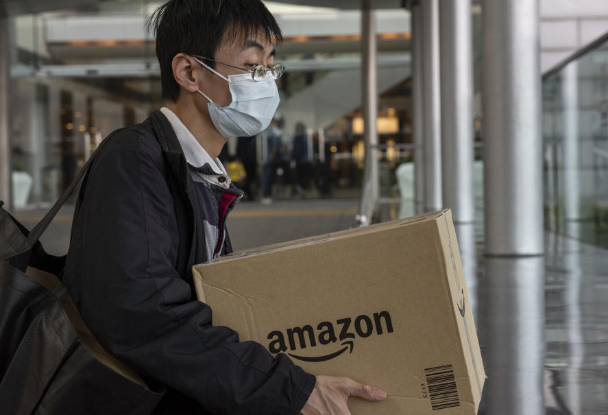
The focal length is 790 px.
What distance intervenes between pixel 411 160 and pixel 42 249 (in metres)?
13.8

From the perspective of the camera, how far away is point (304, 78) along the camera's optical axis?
19.2m

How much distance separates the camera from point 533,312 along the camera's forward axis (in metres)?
4.51

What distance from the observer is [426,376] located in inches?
63.5

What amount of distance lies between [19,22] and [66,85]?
196 cm

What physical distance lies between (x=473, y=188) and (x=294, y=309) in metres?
10.5

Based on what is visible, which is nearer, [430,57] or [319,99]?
[430,57]

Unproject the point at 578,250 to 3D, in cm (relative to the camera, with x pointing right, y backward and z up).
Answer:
(300, -860, -46)

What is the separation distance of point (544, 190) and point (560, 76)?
81.8 inches

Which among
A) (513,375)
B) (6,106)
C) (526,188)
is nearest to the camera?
(513,375)

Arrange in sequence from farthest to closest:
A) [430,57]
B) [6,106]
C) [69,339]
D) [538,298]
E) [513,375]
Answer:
[6,106] > [430,57] > [538,298] > [513,375] > [69,339]

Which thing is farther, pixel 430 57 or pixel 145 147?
pixel 430 57

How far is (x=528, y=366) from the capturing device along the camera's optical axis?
3.24 meters

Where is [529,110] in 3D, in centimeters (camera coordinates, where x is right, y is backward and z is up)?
(202, -706, 87)

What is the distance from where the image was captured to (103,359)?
4.91 feet

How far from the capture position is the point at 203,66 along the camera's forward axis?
1813mm

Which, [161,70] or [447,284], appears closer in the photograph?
[447,284]

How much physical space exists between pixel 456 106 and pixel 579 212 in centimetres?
234

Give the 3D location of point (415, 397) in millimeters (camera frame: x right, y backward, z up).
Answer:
(231, -1622, -392)

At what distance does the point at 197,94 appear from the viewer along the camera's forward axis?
1865 millimetres

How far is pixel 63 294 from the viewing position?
1.52m

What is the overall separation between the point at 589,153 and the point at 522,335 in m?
6.03

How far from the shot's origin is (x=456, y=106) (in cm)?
1113
